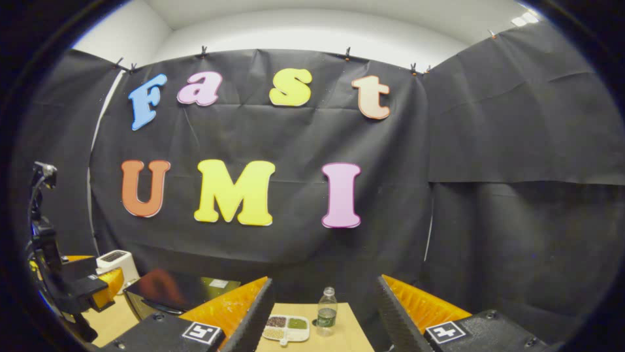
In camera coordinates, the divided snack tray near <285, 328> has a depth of 51.2 centimeters.
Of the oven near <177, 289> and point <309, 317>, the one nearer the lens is the oven near <177, 289>.
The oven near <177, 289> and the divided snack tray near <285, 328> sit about 37.1 centimeters from each other.
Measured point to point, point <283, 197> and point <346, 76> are 78.9 centimeters apart.
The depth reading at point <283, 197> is 85.9 centimeters.
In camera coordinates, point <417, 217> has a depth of 84.5 centimeters.
